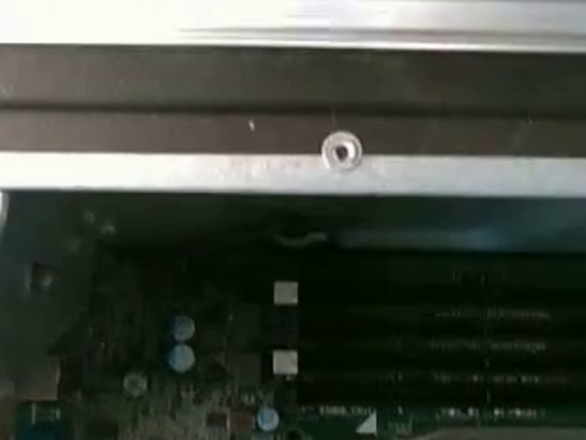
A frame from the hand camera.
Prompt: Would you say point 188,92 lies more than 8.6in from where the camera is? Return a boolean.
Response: false

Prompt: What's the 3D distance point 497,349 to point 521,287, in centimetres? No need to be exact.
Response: approximately 2cm

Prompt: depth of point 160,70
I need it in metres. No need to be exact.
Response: approximately 0.09m

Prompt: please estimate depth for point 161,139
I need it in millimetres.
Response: approximately 91mm

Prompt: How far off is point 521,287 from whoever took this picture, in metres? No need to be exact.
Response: approximately 0.24m

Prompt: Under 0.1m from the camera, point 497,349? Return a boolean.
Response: false

